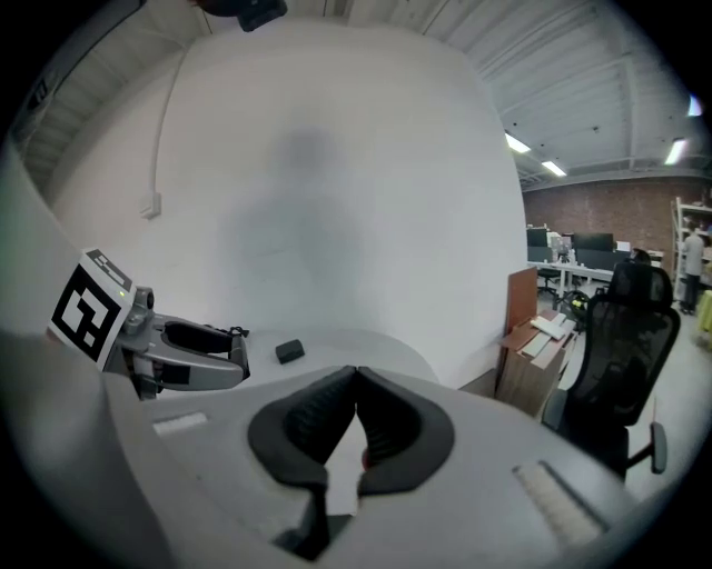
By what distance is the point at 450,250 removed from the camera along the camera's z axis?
0.71m

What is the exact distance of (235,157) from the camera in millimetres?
440

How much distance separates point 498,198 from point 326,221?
1.01m

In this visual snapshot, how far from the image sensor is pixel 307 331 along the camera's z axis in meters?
0.61

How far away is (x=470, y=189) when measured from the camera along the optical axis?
69.0cm

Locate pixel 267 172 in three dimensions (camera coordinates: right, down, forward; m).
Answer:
(-0.319, -0.393, 0.484)

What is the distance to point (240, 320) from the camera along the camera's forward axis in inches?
21.41

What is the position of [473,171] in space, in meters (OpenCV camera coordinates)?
(0.609, -0.594, 0.680)

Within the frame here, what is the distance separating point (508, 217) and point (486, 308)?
59.4 centimetres

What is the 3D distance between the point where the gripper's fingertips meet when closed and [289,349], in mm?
327

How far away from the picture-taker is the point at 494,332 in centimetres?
90.8

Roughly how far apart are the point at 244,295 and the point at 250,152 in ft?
1.72

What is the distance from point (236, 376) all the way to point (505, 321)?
1.40m

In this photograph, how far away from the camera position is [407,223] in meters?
0.64

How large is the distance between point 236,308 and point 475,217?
3.781ft

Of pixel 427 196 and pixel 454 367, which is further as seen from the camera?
pixel 454 367

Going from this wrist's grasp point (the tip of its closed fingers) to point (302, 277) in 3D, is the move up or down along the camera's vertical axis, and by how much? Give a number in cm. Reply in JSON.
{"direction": "up", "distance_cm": 7.7}

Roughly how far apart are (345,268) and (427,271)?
1.183ft

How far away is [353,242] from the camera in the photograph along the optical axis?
0.60m

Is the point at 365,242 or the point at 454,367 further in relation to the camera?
the point at 454,367

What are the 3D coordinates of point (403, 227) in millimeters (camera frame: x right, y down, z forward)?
(181, -227, 636)

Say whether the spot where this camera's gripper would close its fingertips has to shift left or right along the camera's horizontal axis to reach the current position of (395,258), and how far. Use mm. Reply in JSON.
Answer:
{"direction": "right", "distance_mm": 156}

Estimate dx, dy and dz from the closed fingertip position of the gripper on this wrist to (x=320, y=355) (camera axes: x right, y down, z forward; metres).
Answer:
(-0.080, 0.115, 0.264)

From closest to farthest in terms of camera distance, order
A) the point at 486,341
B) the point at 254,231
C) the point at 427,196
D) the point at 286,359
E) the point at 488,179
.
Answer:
1. the point at 286,359
2. the point at 254,231
3. the point at 427,196
4. the point at 488,179
5. the point at 486,341

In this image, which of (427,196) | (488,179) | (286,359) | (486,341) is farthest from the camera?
(486,341)

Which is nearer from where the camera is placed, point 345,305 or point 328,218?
point 328,218

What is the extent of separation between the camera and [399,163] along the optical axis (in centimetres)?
58.9
